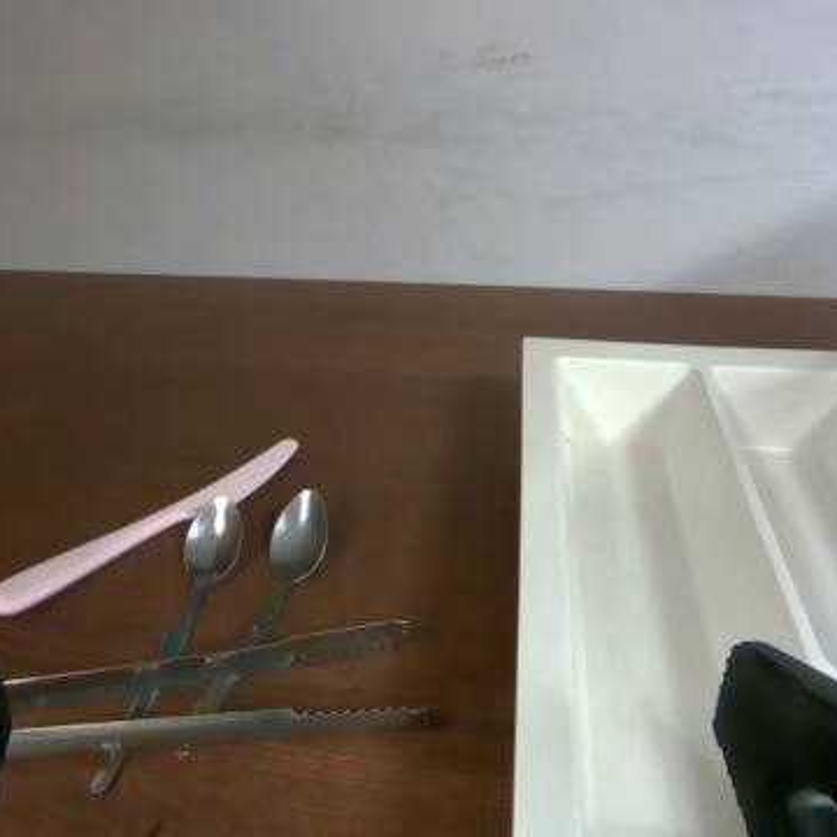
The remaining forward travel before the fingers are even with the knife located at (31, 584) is 0.206 m.
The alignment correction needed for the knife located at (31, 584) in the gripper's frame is 0.155 m to the left and 0.148 m down.
